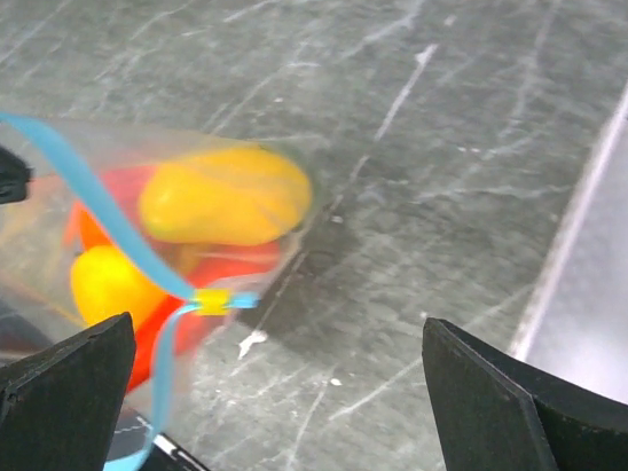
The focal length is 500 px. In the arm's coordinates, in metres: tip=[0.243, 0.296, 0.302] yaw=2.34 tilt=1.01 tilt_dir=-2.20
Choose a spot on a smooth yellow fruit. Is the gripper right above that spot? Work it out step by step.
Smooth yellow fruit: at (115, 290)
Spot straight below the gripper: (381, 323)
Error right in the picture ≈ -0.156 m
Error up in the picture ≈ 0.022 m
Picture right, in the arm's axes = (cos(yaw), sin(yaw)) = (cos(2.34), sin(2.34)) = (-0.696, 0.718)
Picture up, in the arm's axes = (-sin(yaw), cos(yaw)) = (-0.718, -0.696)
Move = error right × picture right + error up × picture up = -0.156 × (-0.696, 0.718) + 0.022 × (-0.718, -0.696) = (0.093, -0.127) m
Target = tip + move = (0.243, 0.296) + (0.093, -0.127) = (0.336, 0.169) m
Length of the move = √(0.093² + (-0.127)²) = 0.157 m
Lined up (within 0.02 m)? 0.157 ≥ 0.02, so no
